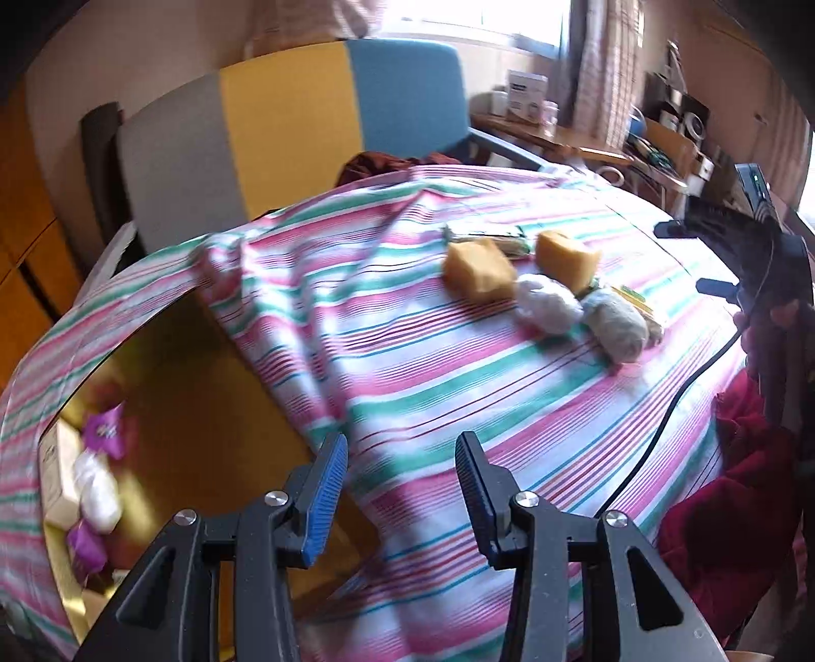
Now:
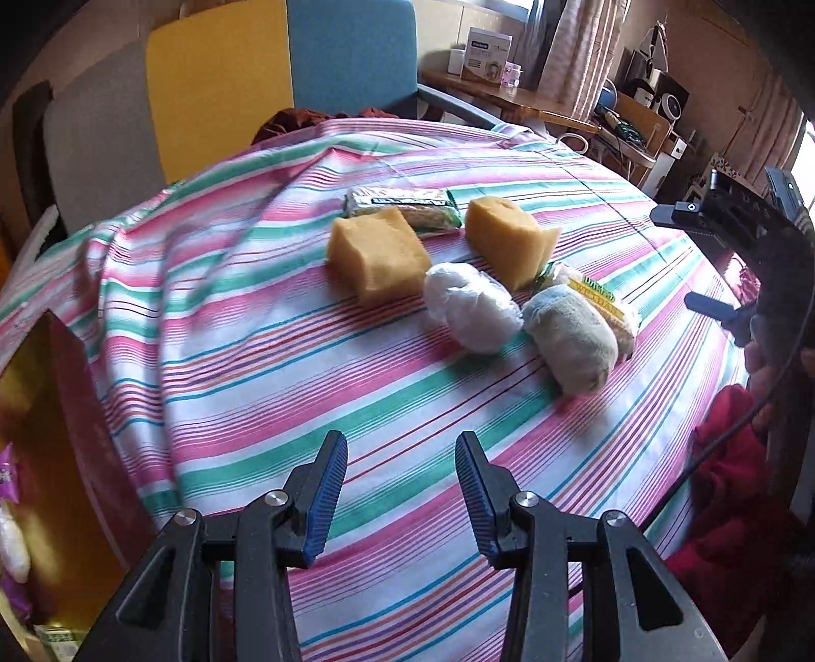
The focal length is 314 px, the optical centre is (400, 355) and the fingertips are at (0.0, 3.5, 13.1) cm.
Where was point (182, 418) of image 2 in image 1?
[347, 370]
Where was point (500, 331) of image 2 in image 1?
[568, 319]
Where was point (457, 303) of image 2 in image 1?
[538, 300]
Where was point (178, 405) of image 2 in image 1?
[342, 362]
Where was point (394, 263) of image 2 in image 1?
[494, 273]
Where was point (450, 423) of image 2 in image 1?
[539, 378]
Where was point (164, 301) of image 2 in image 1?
[307, 295]
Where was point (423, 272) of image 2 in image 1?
[513, 281]
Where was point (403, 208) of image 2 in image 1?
[491, 238]
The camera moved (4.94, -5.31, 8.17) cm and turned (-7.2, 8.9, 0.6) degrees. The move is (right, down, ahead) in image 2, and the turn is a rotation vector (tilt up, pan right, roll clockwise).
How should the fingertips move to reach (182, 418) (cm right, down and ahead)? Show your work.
Same point in image 1: (347, 370)
Lens distortion: too large to triangulate
Estimated depth ≈ 14.4 cm
Right of the camera ≈ -12.4 cm
Down from the camera ≈ 3.6 cm
From the fingertips = (right, down, depth) - fingertips = (-12.4, 3.6, 14.4) - (0.0, 3.5, 13.1) = (-12.4, 0.1, 1.3) cm
Would closing now pinch that exact spot? no
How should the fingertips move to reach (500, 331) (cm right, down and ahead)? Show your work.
Same point in image 1: (568, 319)
Lens distortion: too large to triangulate
Estimated depth ≈ 18.8 cm
Right of the camera ≈ 6.3 cm
Down from the camera ≈ -1.5 cm
From the fingertips = (right, down, depth) - fingertips = (6.3, -1.5, 18.8) - (0.0, 3.5, 13.1) = (6.3, -5.0, 5.7) cm
Would closing now pinch that exact spot? no
